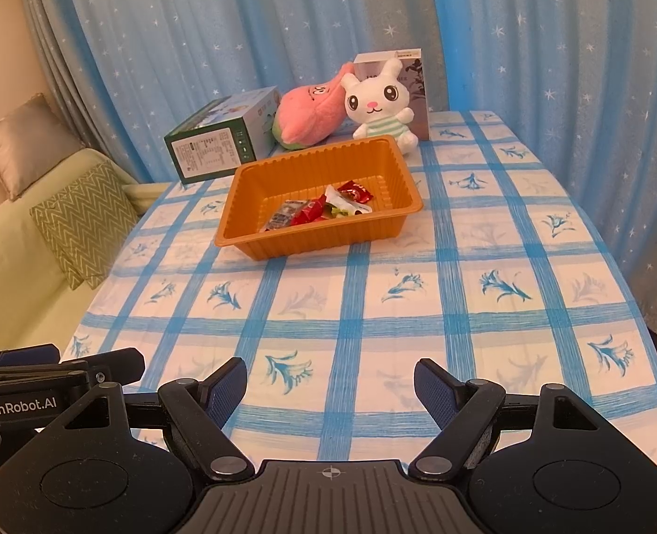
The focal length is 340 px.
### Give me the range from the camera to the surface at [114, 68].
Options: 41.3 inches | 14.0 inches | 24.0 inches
41.3 inches

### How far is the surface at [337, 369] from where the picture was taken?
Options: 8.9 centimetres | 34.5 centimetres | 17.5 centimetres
34.5 centimetres

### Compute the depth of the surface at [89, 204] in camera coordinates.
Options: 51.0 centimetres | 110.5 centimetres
110.5 centimetres

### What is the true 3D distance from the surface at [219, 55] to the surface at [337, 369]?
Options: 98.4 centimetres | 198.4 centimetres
98.4 centimetres

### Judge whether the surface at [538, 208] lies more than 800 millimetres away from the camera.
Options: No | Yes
No

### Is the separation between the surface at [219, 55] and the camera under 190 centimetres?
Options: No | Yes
Yes

